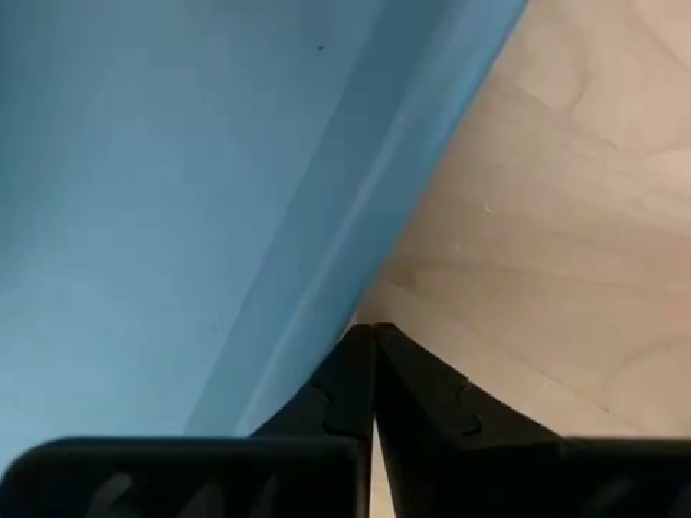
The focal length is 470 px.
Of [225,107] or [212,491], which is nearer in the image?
[212,491]

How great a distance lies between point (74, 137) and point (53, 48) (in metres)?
0.019

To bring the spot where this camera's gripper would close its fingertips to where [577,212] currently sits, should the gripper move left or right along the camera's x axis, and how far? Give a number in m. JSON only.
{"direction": "right", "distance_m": 0.040}

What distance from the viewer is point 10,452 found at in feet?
0.408

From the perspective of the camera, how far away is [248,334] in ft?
0.368

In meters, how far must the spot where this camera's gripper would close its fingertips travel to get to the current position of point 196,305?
0.042

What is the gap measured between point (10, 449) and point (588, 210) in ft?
0.515

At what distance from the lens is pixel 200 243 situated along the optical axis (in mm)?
108

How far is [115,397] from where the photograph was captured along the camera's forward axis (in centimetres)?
11.8

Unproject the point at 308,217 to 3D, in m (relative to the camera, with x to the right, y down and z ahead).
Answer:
(-0.008, -0.009, 0.104)

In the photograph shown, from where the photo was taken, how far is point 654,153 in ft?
0.288

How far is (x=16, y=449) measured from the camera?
0.124 m

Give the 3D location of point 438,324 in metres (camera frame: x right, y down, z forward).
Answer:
(0.020, 0.014, 0.102)

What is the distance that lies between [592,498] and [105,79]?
11.1 cm

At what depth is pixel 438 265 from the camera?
0.100 m

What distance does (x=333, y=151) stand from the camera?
0.328 feet

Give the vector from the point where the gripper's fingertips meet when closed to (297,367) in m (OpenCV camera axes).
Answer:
(-0.017, 0.007, 0.003)

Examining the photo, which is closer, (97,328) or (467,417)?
(467,417)

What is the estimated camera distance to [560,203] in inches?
3.66

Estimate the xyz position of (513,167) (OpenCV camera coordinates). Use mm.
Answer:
(33, -18, 93)

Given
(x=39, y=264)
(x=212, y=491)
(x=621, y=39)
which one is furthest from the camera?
(x=39, y=264)

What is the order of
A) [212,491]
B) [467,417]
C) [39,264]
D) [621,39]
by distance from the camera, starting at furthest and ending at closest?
1. [39,264]
2. [621,39]
3. [467,417]
4. [212,491]

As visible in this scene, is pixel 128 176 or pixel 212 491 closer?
pixel 212 491

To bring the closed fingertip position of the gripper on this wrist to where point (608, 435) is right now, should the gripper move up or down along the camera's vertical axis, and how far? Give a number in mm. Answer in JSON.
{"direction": "down", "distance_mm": 18}

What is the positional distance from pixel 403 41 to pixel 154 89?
0.177 feet

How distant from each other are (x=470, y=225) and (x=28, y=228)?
10.4cm
